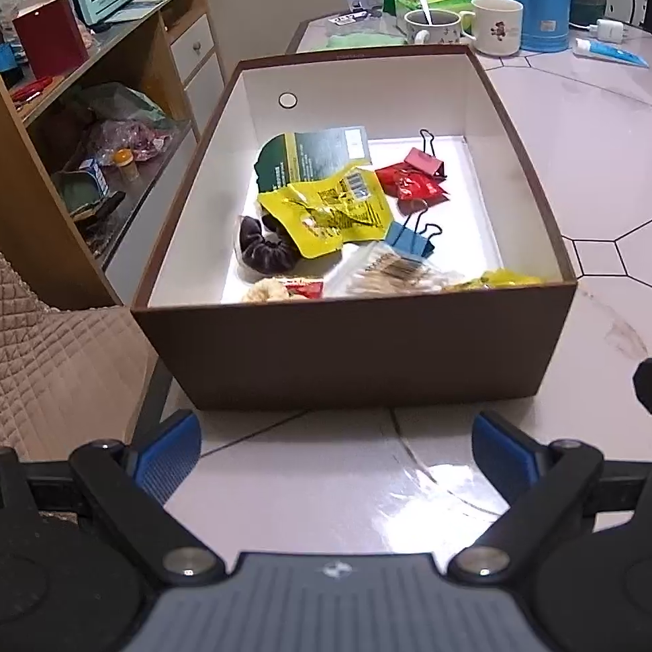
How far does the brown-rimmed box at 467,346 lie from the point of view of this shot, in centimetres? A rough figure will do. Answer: Roughly 28 cm.
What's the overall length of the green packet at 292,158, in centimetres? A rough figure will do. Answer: Best guess, 11 cm.
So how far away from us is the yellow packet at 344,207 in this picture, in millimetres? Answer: The depth is 432 mm.
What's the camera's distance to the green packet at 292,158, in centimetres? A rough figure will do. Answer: Roughly 46 cm.
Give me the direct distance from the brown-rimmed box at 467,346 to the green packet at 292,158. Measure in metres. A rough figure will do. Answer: It's about 0.27 m.
